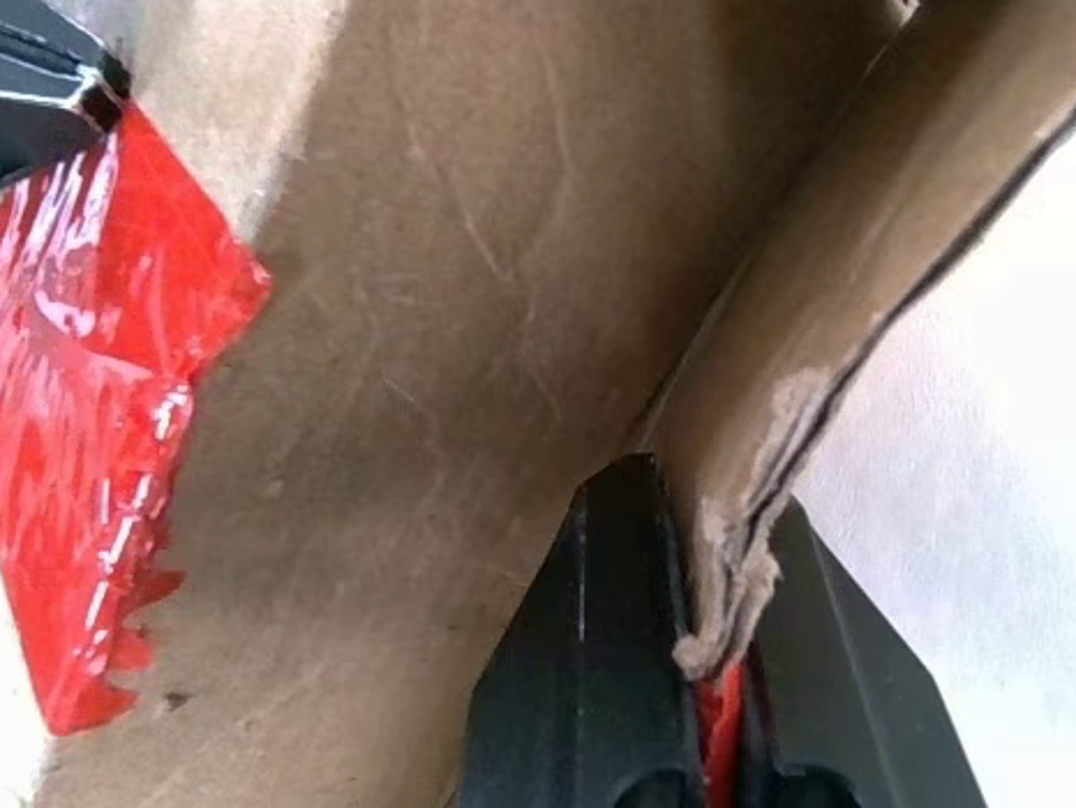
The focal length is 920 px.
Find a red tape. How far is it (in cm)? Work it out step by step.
Position in the image: (118, 282)
Edge pixels: (17, 624), (166, 143)
Span in pixels = √((166 − 17)² + (624 − 143)²) = 504 px
Physical span ≈ 4.6 cm
Distance from the camera = focal length × physical span ÷ span in pixels = 920 × 4.6 ÷ 504 = 8.4 cm
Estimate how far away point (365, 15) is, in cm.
6.1
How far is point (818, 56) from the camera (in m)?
0.08
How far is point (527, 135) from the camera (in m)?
0.07
